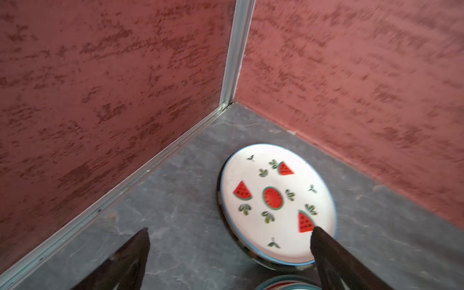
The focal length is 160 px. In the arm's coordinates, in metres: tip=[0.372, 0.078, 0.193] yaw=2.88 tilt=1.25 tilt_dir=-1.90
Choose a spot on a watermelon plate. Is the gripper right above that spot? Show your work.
Watermelon plate: at (276, 200)
Where the gripper would land: (202, 283)
Gap right in the image ~ 0.116 m
Gap up in the image ~ 0.107 m
Image right, in the arm's axes = (cos(yaw), sin(yaw)) = (cos(2.88), sin(2.88)) = (-0.966, 0.259)
Image up, in the arm's axes = (-sin(yaw), cos(yaw)) = (-0.259, -0.966)
Move = gap right * image right + gap up * image up = 0.116 * (-0.966, 0.259) + 0.107 * (-0.259, -0.966) = (-0.140, -0.073) m
Target = tip + move = (0.372, 0.078) + (-0.140, -0.073) = (0.232, 0.005) m
Distance to move = sqrt((-0.140)**2 + (-0.073)**2) = 0.158 m
Lined up (within 0.02 m)? 0.158 >= 0.02, so no
